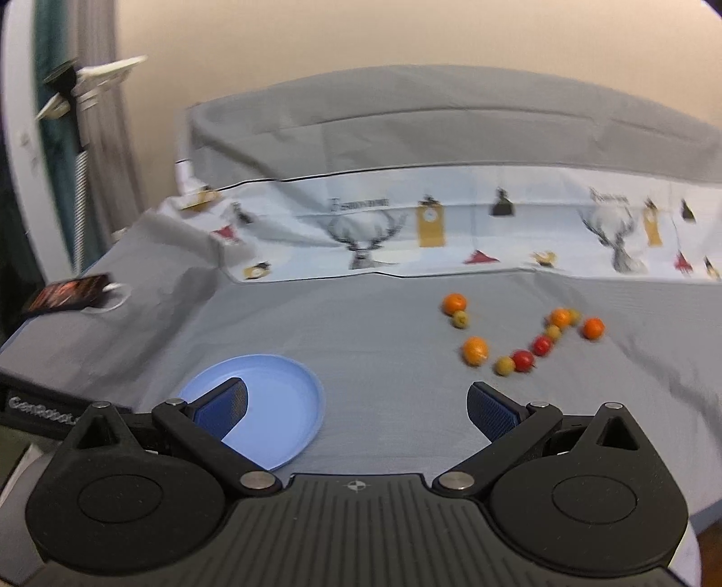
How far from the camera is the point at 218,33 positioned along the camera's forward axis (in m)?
0.68

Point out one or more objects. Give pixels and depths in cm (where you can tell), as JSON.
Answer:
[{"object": "grey-covered bulk", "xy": [450, 126], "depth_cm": 62.4}, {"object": "phone", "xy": [67, 292]}, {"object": "printed deer-pattern cloth", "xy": [429, 225], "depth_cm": 71.2}, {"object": "empty blue plate", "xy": [279, 406], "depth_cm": 38.8}]

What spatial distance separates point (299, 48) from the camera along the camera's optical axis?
2.307ft

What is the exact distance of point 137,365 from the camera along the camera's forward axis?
40.7 centimetres

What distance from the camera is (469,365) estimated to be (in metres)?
0.43

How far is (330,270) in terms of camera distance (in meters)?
0.69

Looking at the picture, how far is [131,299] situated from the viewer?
408mm

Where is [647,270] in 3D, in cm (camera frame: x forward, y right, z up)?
(57.4, 67.8, 7.5)

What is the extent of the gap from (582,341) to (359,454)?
0.37m

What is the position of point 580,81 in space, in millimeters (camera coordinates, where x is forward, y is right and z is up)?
(545, 529, 530)

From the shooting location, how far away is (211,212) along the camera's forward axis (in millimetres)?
653

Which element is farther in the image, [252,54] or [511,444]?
[252,54]

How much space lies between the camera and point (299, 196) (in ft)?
2.33

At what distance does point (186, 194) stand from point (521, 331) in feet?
2.14

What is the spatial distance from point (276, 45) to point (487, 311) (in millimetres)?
850

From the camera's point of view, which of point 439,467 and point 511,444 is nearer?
point 511,444

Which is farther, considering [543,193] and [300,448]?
[543,193]

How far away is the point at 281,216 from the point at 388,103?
344mm
